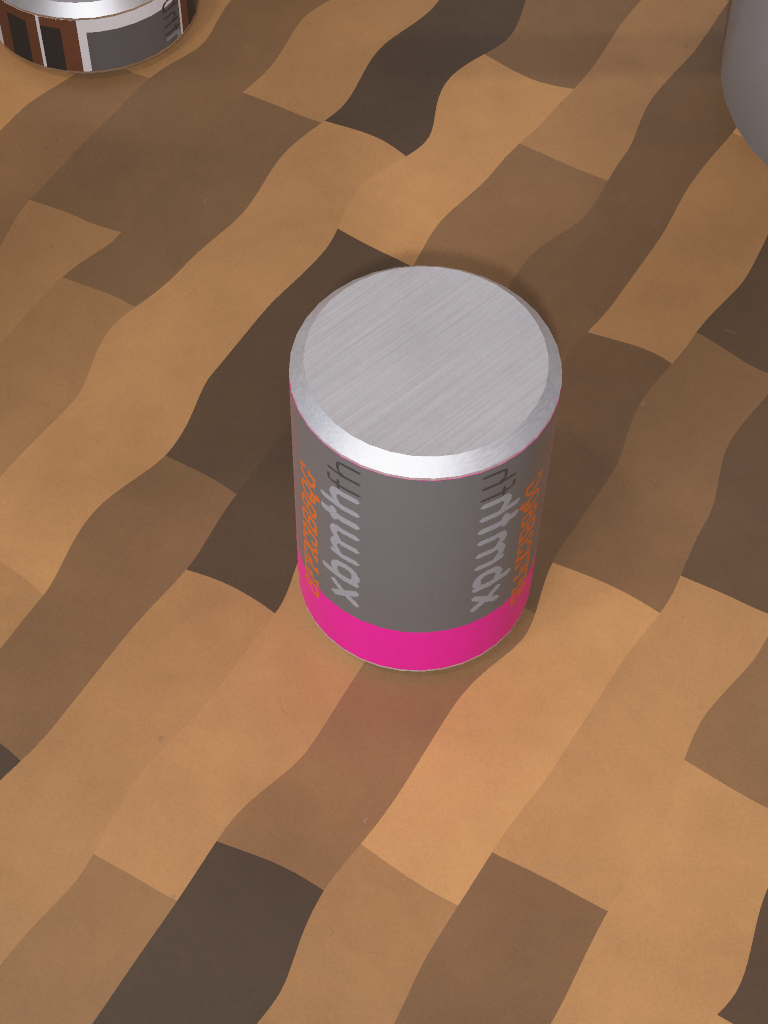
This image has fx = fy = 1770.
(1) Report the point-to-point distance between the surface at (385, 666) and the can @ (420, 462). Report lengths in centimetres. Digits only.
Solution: 10.4
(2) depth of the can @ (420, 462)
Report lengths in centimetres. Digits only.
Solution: 45.7
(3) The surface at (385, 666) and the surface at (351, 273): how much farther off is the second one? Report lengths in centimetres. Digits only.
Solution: 9.7
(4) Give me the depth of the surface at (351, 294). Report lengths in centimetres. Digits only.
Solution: 48.8
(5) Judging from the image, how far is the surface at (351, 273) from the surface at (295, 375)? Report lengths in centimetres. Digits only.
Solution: 17.2
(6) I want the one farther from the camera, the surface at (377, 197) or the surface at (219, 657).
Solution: surface at (377, 197)
